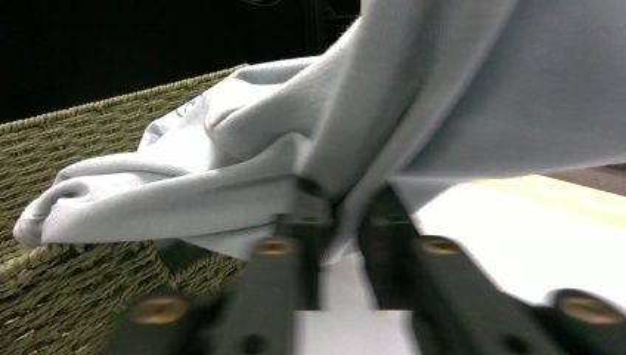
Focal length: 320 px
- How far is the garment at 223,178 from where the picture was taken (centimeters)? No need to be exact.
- 11 cm.
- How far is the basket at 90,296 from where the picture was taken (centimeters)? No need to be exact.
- 15 cm.
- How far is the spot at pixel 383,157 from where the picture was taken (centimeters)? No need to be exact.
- 9 cm.
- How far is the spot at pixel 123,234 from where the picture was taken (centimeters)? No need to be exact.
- 11 cm.
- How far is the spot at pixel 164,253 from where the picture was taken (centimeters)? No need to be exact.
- 17 cm.
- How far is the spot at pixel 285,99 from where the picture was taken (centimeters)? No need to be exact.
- 10 cm.
